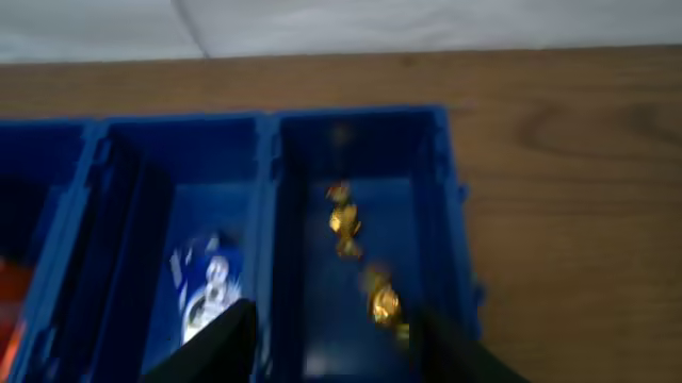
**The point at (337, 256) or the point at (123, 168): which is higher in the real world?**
the point at (123, 168)

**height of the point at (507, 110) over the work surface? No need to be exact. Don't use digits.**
zero centimetres

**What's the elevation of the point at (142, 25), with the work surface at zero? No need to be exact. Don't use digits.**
four centimetres

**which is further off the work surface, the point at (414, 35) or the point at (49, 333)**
the point at (49, 333)

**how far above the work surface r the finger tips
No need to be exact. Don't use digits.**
fourteen centimetres

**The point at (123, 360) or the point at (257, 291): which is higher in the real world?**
the point at (257, 291)

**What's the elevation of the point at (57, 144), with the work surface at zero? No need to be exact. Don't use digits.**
six centimetres

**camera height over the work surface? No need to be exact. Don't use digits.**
twenty-four centimetres

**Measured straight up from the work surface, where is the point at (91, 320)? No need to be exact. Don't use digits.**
five centimetres

